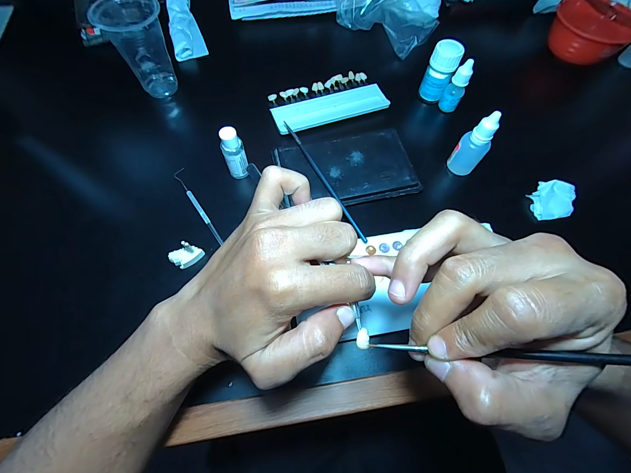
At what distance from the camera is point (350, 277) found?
15.6 cm

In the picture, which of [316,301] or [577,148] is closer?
[316,301]

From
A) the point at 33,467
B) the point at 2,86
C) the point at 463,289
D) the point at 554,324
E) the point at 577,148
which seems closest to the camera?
the point at 554,324

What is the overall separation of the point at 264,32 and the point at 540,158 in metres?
0.585

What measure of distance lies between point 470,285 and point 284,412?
0.183 m

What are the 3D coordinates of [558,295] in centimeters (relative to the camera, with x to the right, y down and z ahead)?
(9.6, 2.3, 11.3)

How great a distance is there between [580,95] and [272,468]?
0.766 meters

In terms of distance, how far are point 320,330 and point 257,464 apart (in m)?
0.393

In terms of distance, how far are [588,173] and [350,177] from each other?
0.556 meters

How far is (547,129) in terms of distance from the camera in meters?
0.556

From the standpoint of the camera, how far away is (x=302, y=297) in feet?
0.473

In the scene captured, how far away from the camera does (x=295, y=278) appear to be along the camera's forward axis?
0.470 feet

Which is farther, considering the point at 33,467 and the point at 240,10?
the point at 240,10

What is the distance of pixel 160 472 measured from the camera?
32.44 inches

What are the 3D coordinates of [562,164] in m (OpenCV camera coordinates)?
(0.490, -0.143, 0.571)

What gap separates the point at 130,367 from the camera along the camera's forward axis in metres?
0.175

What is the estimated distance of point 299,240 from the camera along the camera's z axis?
160mm

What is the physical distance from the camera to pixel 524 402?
0.125m

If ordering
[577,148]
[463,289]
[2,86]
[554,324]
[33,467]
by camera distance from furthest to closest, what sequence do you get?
[577,148], [2,86], [33,467], [463,289], [554,324]

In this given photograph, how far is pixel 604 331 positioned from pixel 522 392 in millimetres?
42

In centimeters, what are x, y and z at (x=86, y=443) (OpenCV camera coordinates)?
(-13.2, 11.9, 16.5)

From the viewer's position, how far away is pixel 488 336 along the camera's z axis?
122 mm

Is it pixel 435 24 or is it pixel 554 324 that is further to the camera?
pixel 435 24
